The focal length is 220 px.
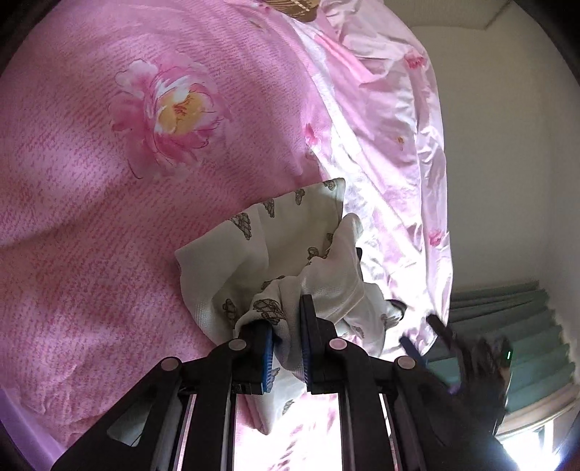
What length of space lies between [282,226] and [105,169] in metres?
0.124

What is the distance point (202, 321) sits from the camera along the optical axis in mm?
101

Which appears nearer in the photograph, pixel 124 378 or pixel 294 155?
pixel 124 378

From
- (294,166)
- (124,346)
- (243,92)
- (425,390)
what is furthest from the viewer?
(294,166)

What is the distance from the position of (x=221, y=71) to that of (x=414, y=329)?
3.016ft

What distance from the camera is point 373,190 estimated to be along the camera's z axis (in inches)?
16.97

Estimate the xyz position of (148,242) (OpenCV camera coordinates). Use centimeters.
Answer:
(-6.5, -0.2, 9.0)

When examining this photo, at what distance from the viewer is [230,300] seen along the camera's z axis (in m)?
0.114

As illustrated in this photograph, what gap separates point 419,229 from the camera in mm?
622

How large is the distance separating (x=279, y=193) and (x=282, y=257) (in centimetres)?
5.8

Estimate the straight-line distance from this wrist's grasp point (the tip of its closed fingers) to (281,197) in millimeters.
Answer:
84

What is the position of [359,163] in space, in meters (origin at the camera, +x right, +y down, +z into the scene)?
(0.144, -0.165, 0.409)

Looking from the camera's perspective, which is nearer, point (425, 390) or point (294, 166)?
point (425, 390)

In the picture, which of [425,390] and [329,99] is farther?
[329,99]

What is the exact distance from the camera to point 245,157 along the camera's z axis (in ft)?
0.480

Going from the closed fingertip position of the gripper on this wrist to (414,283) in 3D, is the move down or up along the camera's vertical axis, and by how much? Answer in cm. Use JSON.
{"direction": "down", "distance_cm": 8.5}

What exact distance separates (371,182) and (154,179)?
42.2cm

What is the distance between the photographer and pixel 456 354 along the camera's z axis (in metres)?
0.166

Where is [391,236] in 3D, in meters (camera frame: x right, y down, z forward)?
(0.263, -0.025, 0.521)

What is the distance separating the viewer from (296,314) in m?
0.113

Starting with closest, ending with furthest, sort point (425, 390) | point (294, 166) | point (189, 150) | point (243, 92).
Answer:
point (425, 390), point (189, 150), point (243, 92), point (294, 166)

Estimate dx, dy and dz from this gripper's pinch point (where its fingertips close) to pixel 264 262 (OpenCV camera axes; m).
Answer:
(-0.013, -0.025, 0.004)

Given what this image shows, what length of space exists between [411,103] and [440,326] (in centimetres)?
62.6

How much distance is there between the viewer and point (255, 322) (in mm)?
99

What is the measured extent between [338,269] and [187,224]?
10.8 cm

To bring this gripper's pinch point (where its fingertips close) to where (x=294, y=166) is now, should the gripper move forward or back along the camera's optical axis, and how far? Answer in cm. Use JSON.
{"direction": "forward", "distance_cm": 7.6}

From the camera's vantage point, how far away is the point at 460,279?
2039 millimetres
